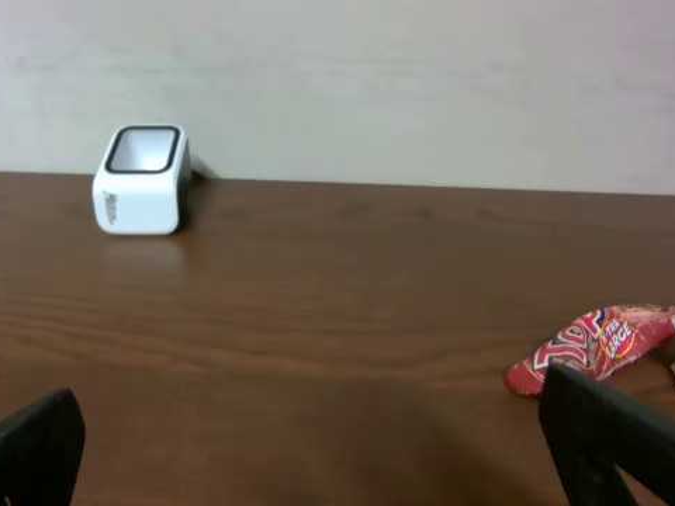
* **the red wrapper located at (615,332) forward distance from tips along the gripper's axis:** 0.199 meters
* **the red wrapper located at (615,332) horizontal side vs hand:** right
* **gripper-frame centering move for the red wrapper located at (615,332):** right 0.226 meters, then down 0.116 meters
